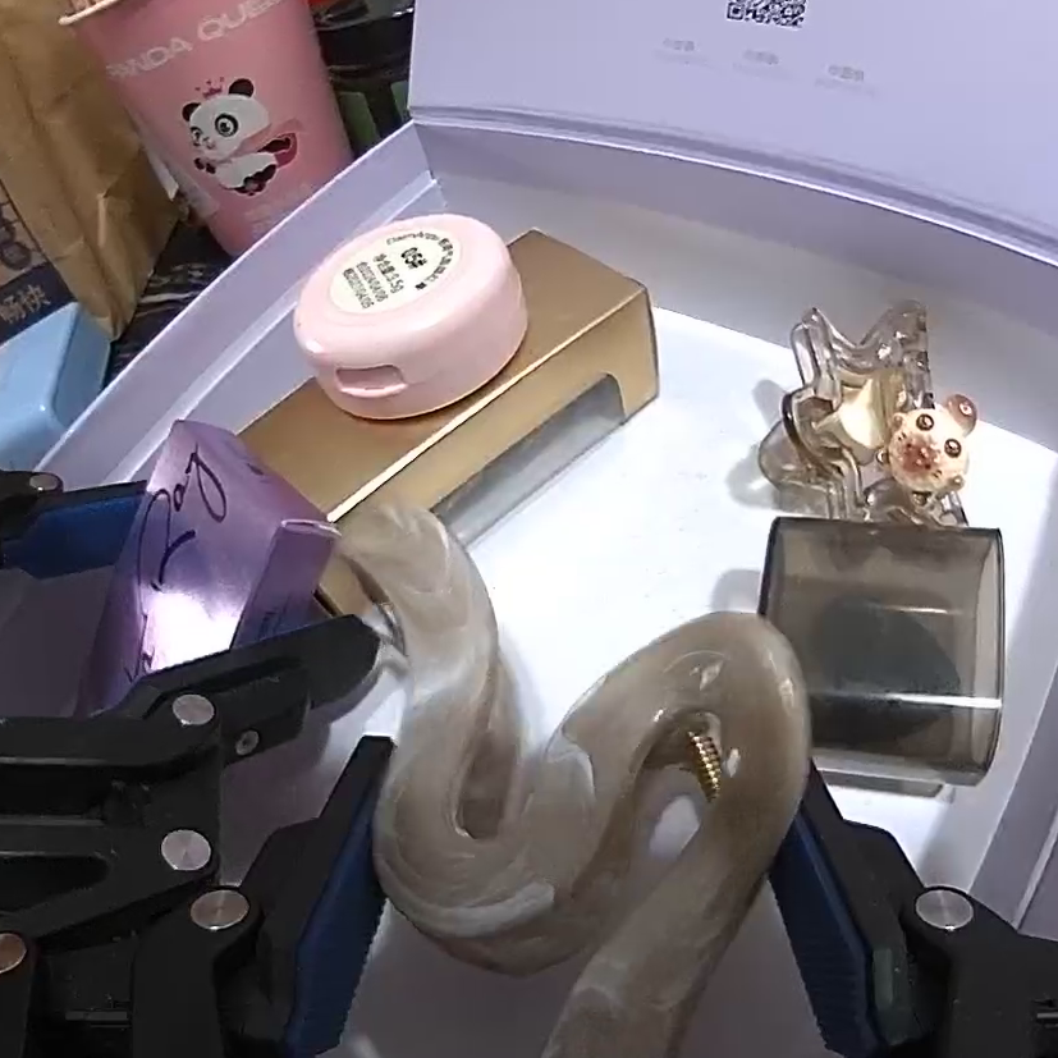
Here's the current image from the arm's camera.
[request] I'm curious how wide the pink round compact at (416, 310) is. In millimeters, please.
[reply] ~46mm.
